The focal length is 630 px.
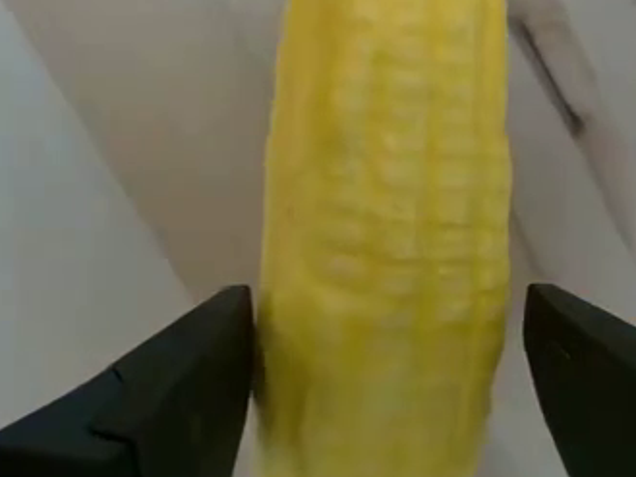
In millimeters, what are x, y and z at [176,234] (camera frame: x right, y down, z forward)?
(-27, -1, 123)

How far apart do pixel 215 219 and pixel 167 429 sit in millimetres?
60

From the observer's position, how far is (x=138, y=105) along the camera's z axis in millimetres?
117

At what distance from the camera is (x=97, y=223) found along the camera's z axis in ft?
0.40

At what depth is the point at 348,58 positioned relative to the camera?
8.5cm

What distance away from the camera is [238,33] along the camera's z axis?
0.11m

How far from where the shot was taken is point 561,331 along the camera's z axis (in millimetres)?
90

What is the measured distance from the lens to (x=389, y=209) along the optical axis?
8.8 cm

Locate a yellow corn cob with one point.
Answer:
(379, 205)

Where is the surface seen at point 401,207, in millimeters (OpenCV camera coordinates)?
(12, -4, 88)

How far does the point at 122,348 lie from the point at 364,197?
0.07 meters

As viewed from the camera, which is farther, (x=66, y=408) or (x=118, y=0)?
(x=118, y=0)

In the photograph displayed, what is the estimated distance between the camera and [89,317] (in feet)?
0.42

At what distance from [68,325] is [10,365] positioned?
0.61 inches

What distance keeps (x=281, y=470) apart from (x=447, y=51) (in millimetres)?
68

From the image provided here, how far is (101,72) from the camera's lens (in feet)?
0.38

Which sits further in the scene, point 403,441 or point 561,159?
point 561,159
